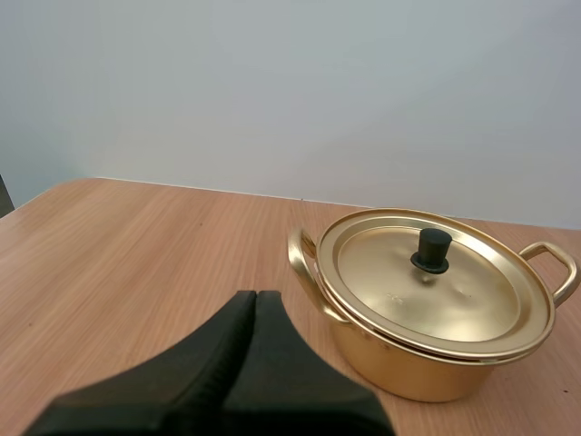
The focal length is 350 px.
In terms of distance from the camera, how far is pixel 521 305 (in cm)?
24.6

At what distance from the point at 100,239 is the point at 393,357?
324 mm

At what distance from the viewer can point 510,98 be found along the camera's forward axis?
41.6 cm

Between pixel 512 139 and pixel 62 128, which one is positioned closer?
pixel 512 139

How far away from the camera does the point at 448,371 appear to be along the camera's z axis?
0.690ft

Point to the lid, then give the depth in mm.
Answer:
(389,282), 249 mm

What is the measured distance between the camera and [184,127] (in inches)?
18.40

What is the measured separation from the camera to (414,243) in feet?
0.974

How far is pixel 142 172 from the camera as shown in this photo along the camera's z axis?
50.6 centimetres

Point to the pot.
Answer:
(408, 368)

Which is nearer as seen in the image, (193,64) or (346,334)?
(346,334)

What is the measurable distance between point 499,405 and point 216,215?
0.342m

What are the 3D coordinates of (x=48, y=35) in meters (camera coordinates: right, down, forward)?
(-0.300, -0.219, 0.422)

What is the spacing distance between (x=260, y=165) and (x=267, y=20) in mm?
177

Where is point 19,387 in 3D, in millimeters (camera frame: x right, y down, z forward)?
(-184, 113, 232)

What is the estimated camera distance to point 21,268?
0.330 m

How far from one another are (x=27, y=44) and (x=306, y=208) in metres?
0.401

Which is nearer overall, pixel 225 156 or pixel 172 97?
pixel 172 97

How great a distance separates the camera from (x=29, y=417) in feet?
0.708
